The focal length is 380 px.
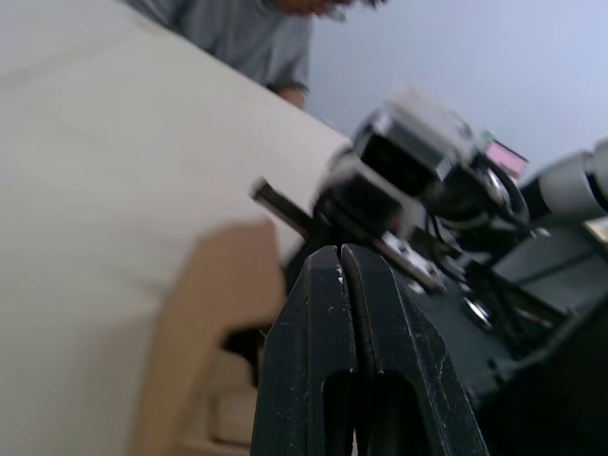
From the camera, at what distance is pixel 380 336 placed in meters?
0.061

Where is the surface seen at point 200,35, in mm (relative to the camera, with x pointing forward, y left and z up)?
(806, 224, 412)

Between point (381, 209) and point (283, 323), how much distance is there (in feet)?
0.433

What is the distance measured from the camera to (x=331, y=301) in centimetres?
6.9

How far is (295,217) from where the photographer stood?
21.3 centimetres

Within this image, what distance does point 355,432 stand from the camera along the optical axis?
6.2 cm

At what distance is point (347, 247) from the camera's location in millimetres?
89

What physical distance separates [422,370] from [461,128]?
0.141 m

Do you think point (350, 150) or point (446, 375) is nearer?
point (446, 375)

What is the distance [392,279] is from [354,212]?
12.0cm

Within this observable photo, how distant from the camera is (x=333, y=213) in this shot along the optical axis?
0.194 m

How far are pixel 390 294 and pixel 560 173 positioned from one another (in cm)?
35.9

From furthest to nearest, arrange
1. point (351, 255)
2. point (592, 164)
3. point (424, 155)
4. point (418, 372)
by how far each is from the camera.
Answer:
point (592, 164)
point (424, 155)
point (351, 255)
point (418, 372)

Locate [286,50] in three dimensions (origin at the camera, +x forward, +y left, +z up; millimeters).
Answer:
(928, 46, 435)

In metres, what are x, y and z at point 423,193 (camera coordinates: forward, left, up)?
(0.187, -0.059, 0.017)

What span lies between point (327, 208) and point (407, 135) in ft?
0.177

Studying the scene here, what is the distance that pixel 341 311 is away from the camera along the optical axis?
6.7 centimetres

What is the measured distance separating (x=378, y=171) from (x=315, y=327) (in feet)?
0.453

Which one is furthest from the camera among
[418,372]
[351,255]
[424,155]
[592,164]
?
[592,164]

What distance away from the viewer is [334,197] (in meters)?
0.194

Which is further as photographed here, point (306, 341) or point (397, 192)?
point (397, 192)

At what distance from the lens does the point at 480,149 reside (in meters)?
0.176

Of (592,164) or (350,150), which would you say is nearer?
(350,150)
